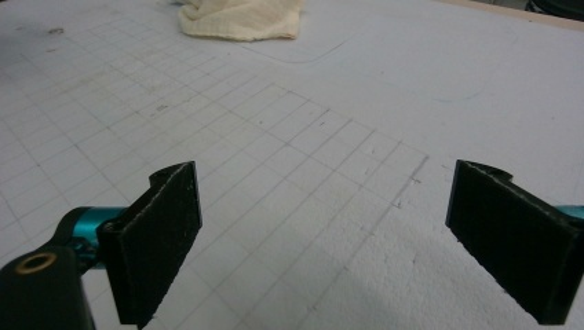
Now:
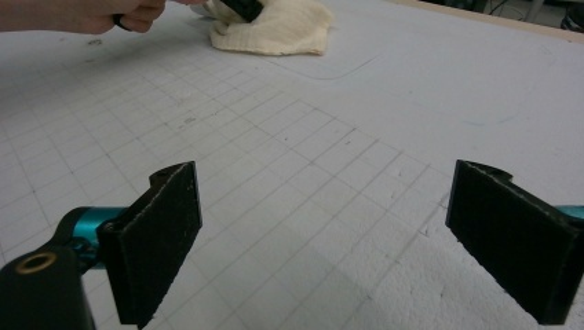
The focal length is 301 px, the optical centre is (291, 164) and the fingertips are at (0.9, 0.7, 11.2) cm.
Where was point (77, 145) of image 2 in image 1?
[43, 136]
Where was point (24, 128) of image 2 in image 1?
out of view
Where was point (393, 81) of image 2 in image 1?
[365, 63]
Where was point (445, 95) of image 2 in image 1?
[415, 75]
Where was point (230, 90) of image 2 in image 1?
[203, 76]
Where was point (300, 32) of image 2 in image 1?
[272, 17]
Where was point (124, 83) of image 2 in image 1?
[91, 72]
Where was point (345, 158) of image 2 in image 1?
[319, 138]
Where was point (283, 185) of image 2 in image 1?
[259, 167]
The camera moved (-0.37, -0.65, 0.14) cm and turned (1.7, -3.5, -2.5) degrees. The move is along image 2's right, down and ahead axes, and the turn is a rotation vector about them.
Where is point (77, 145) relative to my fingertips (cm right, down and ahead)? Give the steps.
In image 1: (43, 136)
Lens distortion: small
Corrected for the turn = (43, 136) rotated by (-1.7, 3.5, 2.5) degrees = (74, 136)
Disparity in y = 136 - 145 = -9 px, too small to triangulate
Depth: about 22.6 cm
Right of the camera: about -16.3 cm
Down from the camera: about -1.5 cm
Offset = (right, down, depth) - fingertips = (-16.3, -1.5, 22.6) - (0.9, 0.7, 11.2) = (-17.2, -2.2, 11.4) cm
Between the fingers? no
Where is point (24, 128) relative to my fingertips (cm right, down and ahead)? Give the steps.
In image 1: out of view, so can't triangulate
Depth: about 24.6 cm
Right of the camera: about -22.1 cm
Down from the camera: about -3.0 cm
Offset = (right, down, depth) - fingertips = (-22.1, -3.0, 24.6) - (0.9, 0.7, 11.2) = (-23.0, -3.7, 13.4) cm
Between the fingers? no
